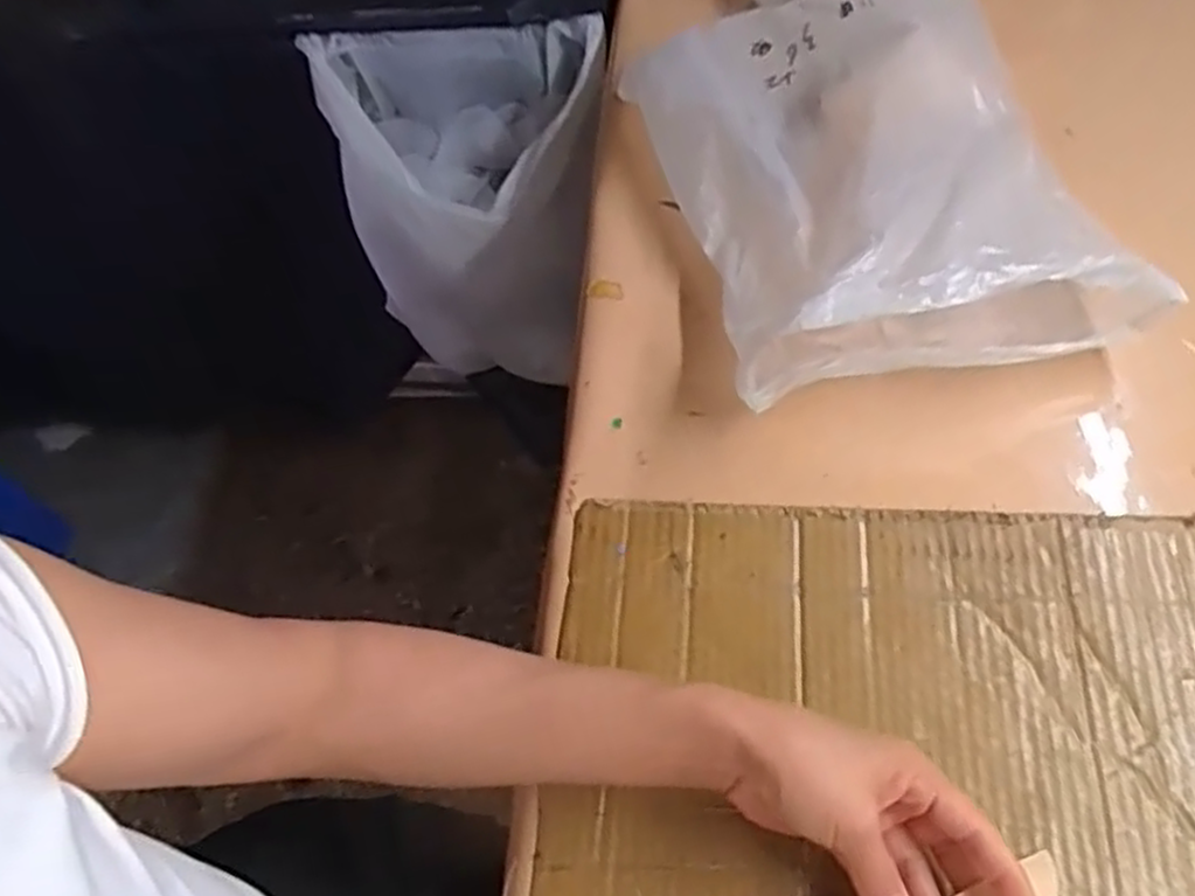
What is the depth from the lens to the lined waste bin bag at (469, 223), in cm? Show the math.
Edge pixels: (460, 29), (460, 378)
True size across the view ≈ 36.4 cm
Size in the image = 378 - 29 = 349 px
Focal length ≈ 860 px
Depth = focal length × true size / size in the image = 860 × 36.4 / 349 = 89.7 cm
